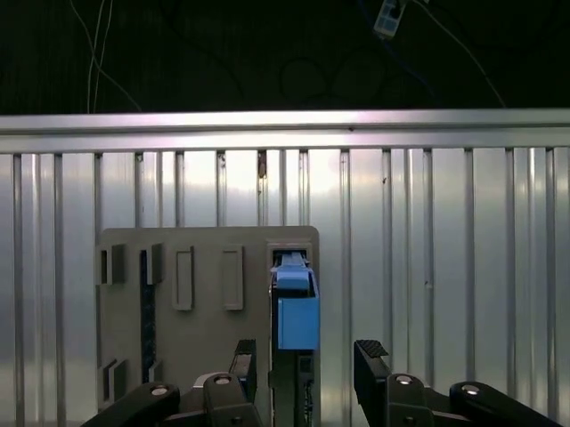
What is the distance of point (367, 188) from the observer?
0.340 m

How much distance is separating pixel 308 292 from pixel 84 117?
0.292 m

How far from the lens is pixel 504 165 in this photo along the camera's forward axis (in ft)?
1.111

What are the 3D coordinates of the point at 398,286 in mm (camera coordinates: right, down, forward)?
(111, 65, 339)

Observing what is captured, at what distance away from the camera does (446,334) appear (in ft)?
1.108

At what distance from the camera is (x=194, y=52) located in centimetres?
118.6

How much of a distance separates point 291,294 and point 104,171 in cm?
25.3

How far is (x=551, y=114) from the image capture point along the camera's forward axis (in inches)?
13.21

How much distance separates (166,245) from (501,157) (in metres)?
0.331

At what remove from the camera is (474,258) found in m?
0.338

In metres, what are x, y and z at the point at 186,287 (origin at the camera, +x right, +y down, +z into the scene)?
(-0.089, 0.063, 0.323)

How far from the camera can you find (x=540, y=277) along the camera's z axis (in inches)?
13.28

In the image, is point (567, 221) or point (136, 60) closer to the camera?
point (567, 221)

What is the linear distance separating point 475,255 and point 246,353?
0.282 metres

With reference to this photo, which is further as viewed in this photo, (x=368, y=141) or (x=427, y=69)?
(x=427, y=69)

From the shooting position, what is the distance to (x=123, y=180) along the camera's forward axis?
34.0cm

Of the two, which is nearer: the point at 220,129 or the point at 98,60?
the point at 220,129

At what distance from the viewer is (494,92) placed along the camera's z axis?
45.63 inches

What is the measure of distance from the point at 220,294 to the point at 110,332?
112 mm

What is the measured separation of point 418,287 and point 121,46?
1.276 m

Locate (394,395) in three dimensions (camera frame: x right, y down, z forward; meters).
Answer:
(0.034, 0.054, 0.107)
